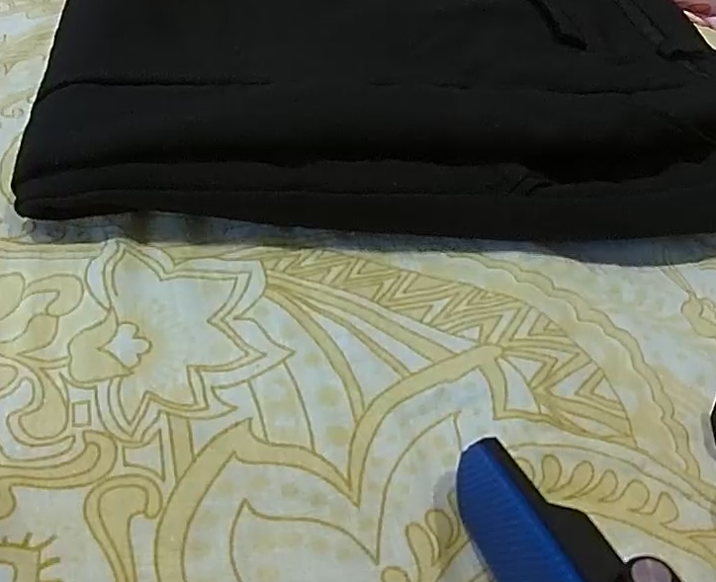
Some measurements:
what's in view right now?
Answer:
A folded black cloth item, a patterned fabric covering, and part of a blue and black object at the bottom that may be the gripper.
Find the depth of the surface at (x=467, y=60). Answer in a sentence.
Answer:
From the lens, the surface at (x=467, y=60) is about 210 mm away.
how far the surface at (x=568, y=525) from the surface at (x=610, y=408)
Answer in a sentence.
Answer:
A string stretched from the surface at (x=568, y=525) to the surface at (x=610, y=408) would measure 63 mm.
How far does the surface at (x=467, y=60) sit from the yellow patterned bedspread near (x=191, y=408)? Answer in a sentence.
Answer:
The 3D distance between the yellow patterned bedspread near (x=191, y=408) and the surface at (x=467, y=60) comes to 159 mm.
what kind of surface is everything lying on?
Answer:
A fabric cover with a floral print.
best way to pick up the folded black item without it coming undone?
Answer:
Support it from underneath, keeping it level.
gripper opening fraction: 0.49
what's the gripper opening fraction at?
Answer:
0.49
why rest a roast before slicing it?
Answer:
Resting lets the juices settle back into the meat so fewer run out when it's cut.
